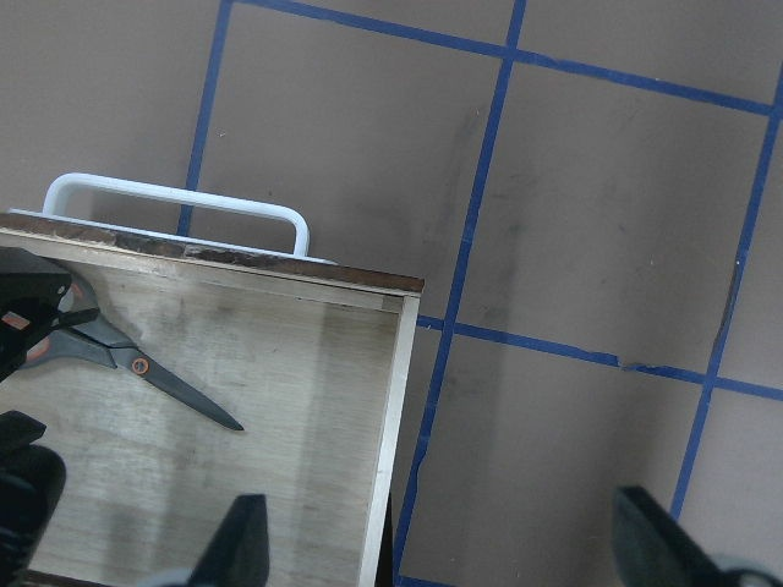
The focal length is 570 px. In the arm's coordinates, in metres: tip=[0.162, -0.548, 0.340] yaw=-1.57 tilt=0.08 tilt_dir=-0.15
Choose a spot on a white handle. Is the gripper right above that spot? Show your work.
White handle: pixel (66, 184)
Going straight down, the gripper lands at: (407, 352)
Gap right in the picture ≈ -0.212 m
Gap up in the picture ≈ 0.129 m
Picture right, in the arm's axes = (cos(yaw), sin(yaw)) = (cos(-1.57), sin(-1.57)) = (0.001, -1.000)
Picture up, in the arm's axes = (-sin(yaw), cos(yaw)) = (1.000, 0.001)
Move = gap right × picture right + gap up × picture up = -0.212 × (0.001, -1.000) + 0.129 × (1.000, 0.001) = (0.129, 0.212) m
Target = tip + move = (0.162, -0.548) + (0.129, 0.212) = (0.291, -0.336) m
Length of the move = √(0.129² + 0.212²) = 0.248 m
Lined up (within 0.02 m)? 0.248 ≥ 0.02, so no
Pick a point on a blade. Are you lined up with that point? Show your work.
Blade: pixel (131, 360)
Going straight down, the gripper lands at: (407, 352)
Gap right in the picture ≈ -0.186 m
Gap up in the picture ≈ 0.015 m
Picture right, in the arm's axes = (cos(yaw), sin(yaw)) = (cos(-1.57), sin(-1.57)) = (0.001, -1.000)
Picture up, in the arm's axes = (-sin(yaw), cos(yaw)) = (1.000, 0.001)
Move = gap right × picture right + gap up × picture up = -0.186 × (0.001, -1.000) + 0.015 × (1.000, 0.001) = (0.015, 0.186) m
Target = tip + move = (0.162, -0.548) + (0.015, 0.186) = (0.177, -0.362) m
Length of the move = √(0.015² + 0.186²) = 0.187 m
Lined up (within 0.02 m)? 0.187 ≥ 0.02, so no
